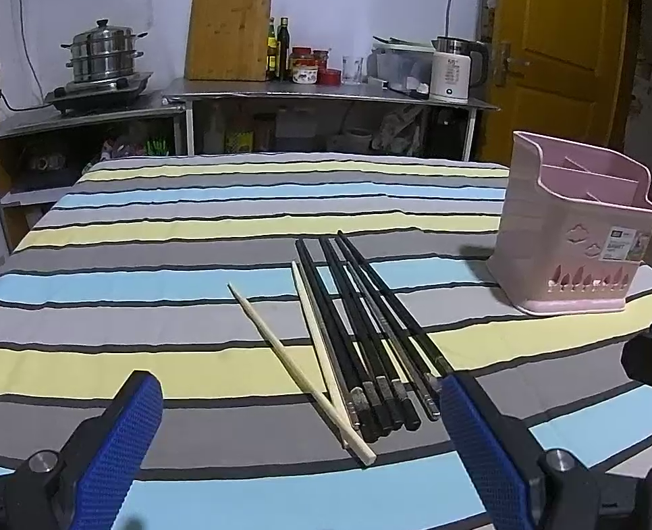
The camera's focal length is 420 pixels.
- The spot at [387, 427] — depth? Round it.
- 0.2m
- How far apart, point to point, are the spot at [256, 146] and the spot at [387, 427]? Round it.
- 1.5m
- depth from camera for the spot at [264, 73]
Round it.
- 1.5m
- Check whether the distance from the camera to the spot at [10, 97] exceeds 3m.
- no
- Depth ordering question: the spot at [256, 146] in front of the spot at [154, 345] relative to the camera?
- no
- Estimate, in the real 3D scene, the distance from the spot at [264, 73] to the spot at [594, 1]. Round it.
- 1.6m
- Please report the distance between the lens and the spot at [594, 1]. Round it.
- 1.3m
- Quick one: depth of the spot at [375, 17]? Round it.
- 1.6m
